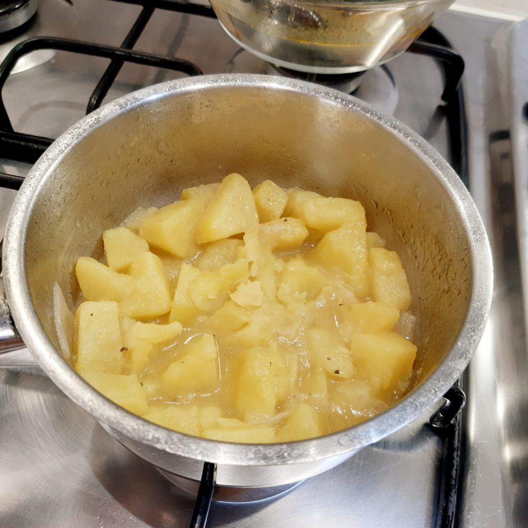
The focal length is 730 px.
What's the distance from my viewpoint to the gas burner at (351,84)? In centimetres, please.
Approximately 40.0 centimetres.
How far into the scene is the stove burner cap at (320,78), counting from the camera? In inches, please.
15.5 inches.
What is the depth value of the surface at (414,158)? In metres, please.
0.322 metres or so.
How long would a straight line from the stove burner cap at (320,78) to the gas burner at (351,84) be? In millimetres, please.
Close to 18 millimetres.
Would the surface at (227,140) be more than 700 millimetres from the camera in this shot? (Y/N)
N
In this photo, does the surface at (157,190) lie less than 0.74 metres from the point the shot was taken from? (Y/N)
Y
